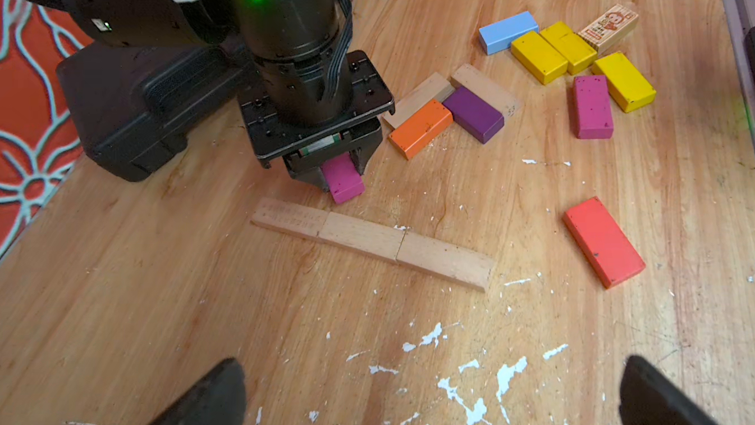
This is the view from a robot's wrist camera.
Query: Which do the jaws come closer to, the red block at 613,258 or the light blue block at 505,31?
Result: the red block
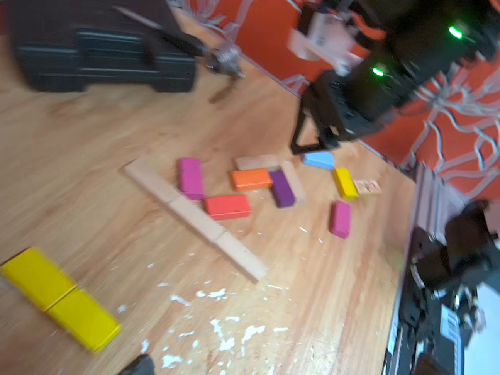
Query: Which do the jaws come closer to, the orange block at 252,179 or the light blue block at 324,162?
Result: the orange block
